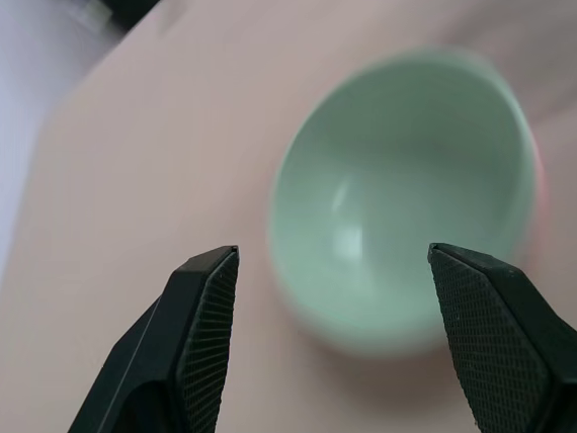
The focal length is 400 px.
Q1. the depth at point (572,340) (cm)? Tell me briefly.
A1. The depth at point (572,340) is 6.0cm.

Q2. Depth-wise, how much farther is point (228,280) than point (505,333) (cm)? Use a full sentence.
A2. Along the optical axis, point (228,280) is offset behind point (505,333) by 2.3cm.

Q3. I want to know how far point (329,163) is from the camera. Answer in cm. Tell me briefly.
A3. Point (329,163) sits 25.4cm from the camera.

